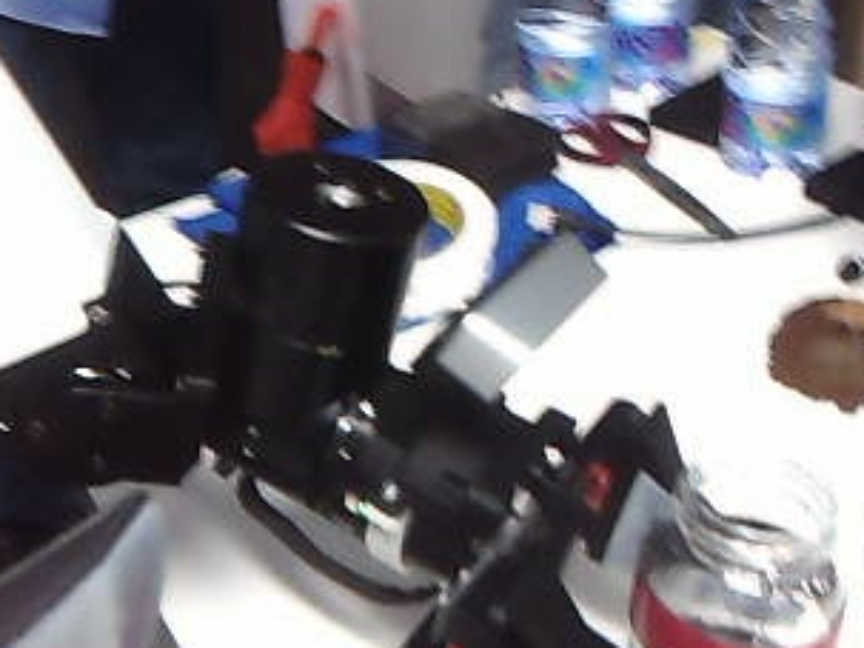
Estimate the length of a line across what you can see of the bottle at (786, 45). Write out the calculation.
Actual span ~ 6.1 cm
Edge pixels: (731, 40), (831, 50)
Span in pixels = sqrt((831 - 731)**2 + (50 - 40)**2) = 100 px
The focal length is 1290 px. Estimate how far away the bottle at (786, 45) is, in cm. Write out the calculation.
Distance from the camera = focal length * actual span / span in pixels = 1290 * 6.1 / 100 = 78.7 cm
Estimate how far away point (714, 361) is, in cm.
67.4
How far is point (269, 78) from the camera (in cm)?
260.3
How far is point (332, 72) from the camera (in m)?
2.37
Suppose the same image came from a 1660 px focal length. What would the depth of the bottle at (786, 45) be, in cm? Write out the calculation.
Distance from the camera = focal length * actual span / span in pixels = 1660 * 6.1 / 100 = 101.3 cm
